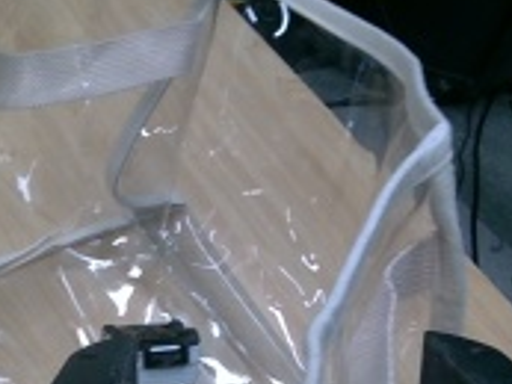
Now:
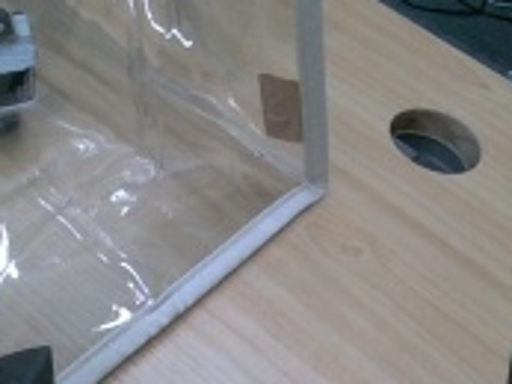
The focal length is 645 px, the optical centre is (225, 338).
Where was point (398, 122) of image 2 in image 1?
out of view
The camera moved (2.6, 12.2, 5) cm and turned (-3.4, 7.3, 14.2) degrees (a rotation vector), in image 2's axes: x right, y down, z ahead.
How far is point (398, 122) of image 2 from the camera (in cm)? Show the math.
In image 1: out of view, so can't triangulate
Estimated depth ≈ 34.1 cm
